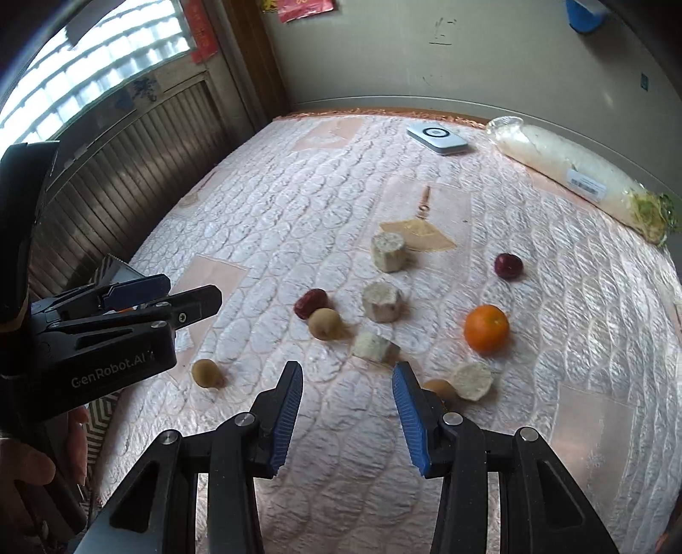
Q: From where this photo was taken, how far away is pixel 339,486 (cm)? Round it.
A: roughly 14 cm
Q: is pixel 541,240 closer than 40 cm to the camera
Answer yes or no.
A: yes
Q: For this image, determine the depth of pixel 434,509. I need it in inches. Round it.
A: roughly 5 in
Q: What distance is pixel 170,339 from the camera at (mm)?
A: roughly 89 mm
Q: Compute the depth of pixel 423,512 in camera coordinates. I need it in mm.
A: roughly 121 mm
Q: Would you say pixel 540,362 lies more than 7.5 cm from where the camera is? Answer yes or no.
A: yes
